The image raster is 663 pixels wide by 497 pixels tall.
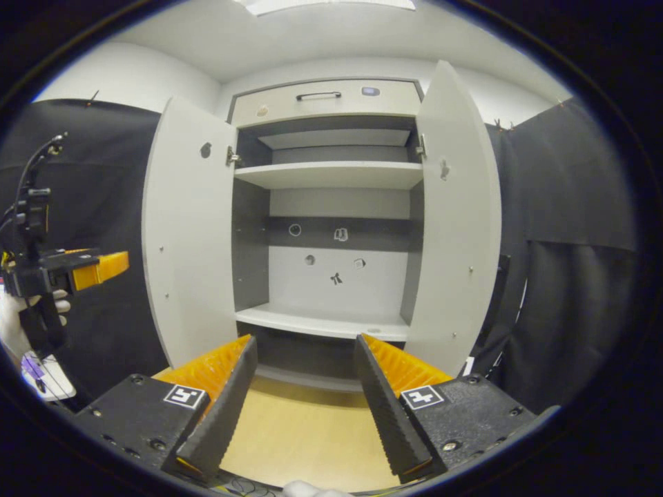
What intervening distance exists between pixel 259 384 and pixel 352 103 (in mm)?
1084

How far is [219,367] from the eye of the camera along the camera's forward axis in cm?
9.1

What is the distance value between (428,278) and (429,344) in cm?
14.2

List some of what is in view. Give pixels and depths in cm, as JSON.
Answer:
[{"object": "pale grey double-door shoe cabinet", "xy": [336, 207], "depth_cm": 78.0}]

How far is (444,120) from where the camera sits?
254mm

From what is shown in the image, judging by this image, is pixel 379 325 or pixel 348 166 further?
pixel 379 325

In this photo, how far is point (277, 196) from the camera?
2.645 feet

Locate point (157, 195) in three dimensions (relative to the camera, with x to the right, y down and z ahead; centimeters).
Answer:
(-31.6, -11.7, 30.5)

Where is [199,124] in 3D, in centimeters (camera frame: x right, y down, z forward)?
(-29.2, -33.4, 37.0)

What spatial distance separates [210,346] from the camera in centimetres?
47.4

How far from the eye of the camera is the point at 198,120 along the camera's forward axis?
362 mm

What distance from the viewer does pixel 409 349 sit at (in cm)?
44.6

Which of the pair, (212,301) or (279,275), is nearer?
(212,301)

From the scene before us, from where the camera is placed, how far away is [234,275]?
1.938ft

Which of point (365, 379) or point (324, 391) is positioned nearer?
point (365, 379)

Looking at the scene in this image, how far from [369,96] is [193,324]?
2.525ft

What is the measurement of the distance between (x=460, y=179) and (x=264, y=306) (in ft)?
2.407

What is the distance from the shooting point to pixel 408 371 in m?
0.094
